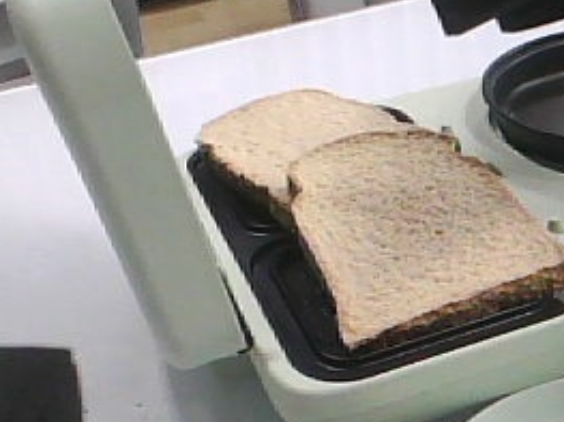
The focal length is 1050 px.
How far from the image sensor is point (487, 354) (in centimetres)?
43.5

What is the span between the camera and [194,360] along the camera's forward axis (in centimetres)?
39.8

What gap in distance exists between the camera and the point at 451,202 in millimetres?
498

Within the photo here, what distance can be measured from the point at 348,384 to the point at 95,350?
0.193m

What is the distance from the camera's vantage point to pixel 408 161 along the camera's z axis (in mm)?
526

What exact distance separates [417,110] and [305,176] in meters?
0.148

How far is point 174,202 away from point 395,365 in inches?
5.07

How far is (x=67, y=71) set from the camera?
0.333 meters

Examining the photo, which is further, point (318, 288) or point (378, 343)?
point (318, 288)

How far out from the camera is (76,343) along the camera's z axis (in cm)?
57.9

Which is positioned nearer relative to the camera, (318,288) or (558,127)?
(318,288)

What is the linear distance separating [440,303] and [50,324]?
0.252 meters

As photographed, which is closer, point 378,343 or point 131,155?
point 131,155

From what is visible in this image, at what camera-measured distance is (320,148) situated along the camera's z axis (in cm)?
53.5

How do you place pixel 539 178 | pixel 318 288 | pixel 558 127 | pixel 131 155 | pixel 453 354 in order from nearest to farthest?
1. pixel 131 155
2. pixel 453 354
3. pixel 318 288
4. pixel 539 178
5. pixel 558 127

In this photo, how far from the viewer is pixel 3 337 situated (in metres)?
0.597

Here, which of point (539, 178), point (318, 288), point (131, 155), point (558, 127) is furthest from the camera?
point (558, 127)

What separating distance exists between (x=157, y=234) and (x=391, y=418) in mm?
138

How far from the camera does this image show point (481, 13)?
434 millimetres

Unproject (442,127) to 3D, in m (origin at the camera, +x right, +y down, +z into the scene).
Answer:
(0.094, -0.049, 0.609)

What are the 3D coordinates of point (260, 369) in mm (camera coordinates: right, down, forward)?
(-9, 67, 451)

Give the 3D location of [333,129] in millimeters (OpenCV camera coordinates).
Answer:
(29, -46, 593)

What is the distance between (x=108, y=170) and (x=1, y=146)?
1.635 feet
